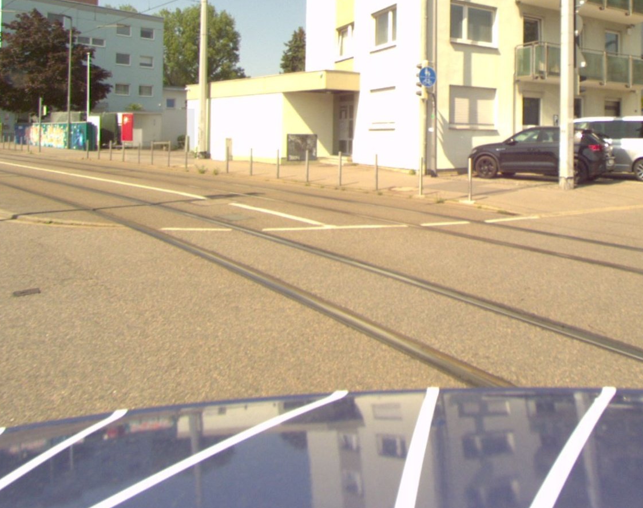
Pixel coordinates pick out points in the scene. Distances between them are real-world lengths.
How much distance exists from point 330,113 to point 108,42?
47.3m

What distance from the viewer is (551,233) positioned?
8241mm

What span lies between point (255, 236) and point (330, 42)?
15.2 meters

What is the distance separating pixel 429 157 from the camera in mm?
15533

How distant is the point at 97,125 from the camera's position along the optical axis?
41537 millimetres

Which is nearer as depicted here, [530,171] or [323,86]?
[530,171]

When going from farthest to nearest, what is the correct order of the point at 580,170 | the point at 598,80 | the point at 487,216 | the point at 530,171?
the point at 598,80 > the point at 530,171 > the point at 580,170 > the point at 487,216

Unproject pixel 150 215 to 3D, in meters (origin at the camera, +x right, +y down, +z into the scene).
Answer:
(-3.04, -0.81, 10.76)

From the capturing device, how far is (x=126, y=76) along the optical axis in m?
60.7

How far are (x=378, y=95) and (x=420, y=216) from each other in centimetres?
891

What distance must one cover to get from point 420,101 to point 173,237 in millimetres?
9169

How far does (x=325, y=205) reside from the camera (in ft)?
38.5

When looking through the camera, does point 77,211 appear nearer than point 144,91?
Yes

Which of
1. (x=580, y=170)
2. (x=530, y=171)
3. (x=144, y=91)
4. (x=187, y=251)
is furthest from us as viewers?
(x=144, y=91)

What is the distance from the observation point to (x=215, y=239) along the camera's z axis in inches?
327

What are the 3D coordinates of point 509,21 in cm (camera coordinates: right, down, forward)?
(633, -768, 1566)

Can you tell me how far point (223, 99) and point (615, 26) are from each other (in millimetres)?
17218

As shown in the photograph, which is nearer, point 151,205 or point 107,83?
point 151,205

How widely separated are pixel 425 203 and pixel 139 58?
58.3m

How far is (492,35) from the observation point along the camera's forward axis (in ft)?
51.4

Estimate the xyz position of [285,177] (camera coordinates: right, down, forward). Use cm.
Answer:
(-103, -248, 1733)

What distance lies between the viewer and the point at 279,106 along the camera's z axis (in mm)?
20617

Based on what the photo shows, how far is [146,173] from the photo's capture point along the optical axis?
2094 centimetres
